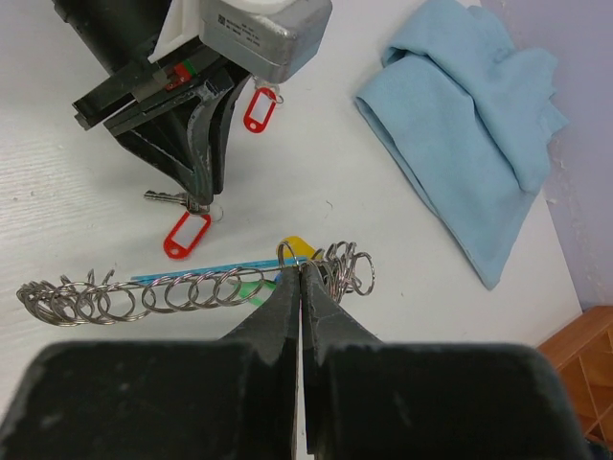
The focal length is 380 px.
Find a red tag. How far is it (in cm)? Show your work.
Location: (188, 232)
Opposite edges: (171, 257), (199, 216)
Size in pixels = √((199 - 171)² + (257 - 216)²) = 50 px
Physical size ≈ 4.0 cm
Depth = focal length · physical size / size in pixels = 380 · 4.0 / 50 = 30.4 cm
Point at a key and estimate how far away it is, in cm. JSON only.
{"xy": [158, 196], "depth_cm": 29.3}
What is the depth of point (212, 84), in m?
0.181
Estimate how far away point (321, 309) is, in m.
0.098
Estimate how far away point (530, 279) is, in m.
0.514
